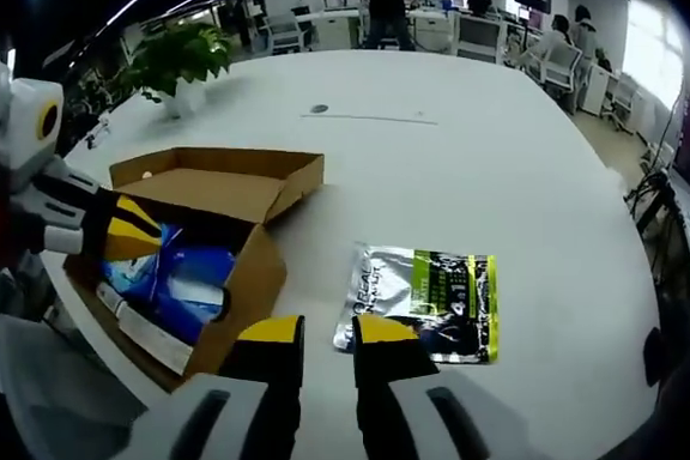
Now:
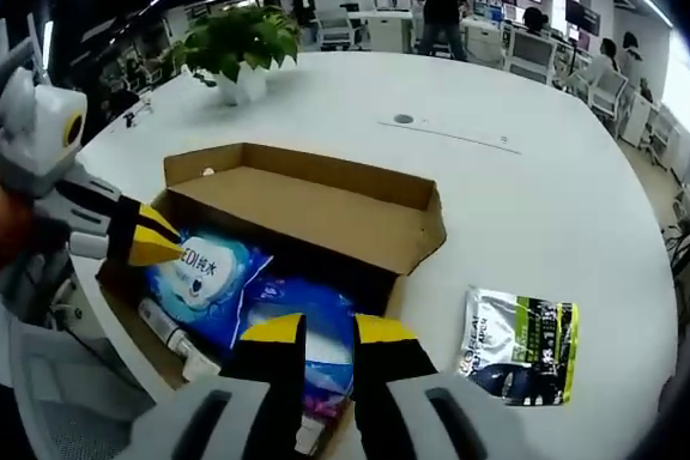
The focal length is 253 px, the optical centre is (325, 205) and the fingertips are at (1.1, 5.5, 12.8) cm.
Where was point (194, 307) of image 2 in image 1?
[132, 279]
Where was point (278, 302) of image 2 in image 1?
[184, 262]
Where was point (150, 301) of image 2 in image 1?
[105, 283]
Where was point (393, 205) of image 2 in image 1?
[280, 179]
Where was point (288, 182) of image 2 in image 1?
[208, 175]
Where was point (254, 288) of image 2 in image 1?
[167, 253]
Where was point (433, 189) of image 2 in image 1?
[315, 160]
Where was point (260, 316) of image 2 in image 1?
[178, 280]
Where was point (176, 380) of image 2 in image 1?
[124, 343]
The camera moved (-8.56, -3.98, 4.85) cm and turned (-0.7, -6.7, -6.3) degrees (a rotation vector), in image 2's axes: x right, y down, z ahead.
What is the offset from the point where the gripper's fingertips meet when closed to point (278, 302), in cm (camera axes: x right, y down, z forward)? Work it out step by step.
Match in image 1: (184, 262)
Lens distortion: too large to triangulate
Depth ≈ 19.9 cm
Right of the camera ≈ -3.9 cm
Down from the camera ≈ 8.2 cm
Offset = (right, down, depth) - fingertips = (-3.9, 8.2, 19.9) - (1.1, 5.5, 12.8) = (-5.0, 2.7, 7.1) cm
Between the fingers? no
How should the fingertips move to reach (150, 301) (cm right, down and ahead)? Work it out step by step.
Match in image 1: (105, 283)
Lens distortion: too large to triangulate
Depth ≈ 23.4 cm
Right of the camera ≈ -21.0 cm
Down from the camera ≈ 11.5 cm
Offset = (right, down, depth) - fingertips = (-21.0, 11.5, 23.4) - (1.1, 5.5, 12.8) = (-22.1, 6.0, 10.6) cm
Between the fingers? no
